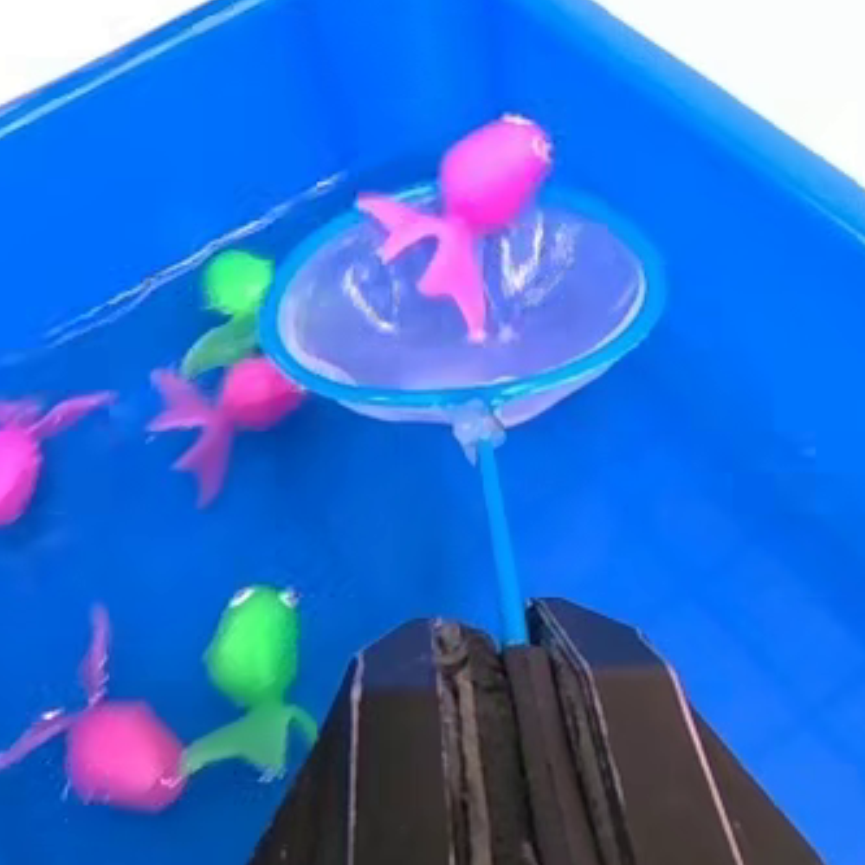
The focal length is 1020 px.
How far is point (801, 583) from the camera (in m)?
0.192
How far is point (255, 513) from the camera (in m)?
0.225
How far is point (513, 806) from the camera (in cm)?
6.6
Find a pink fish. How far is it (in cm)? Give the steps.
Location: (497, 167)
Edges: (432, 257), (544, 134)
Apparent size = √((544 - 432)² + (257 - 134)²) = 166 px
True size ≈ 3.0 cm
Distance = focal length · true size / apparent size = 1020 · 3.0 / 166 = 18.4 cm
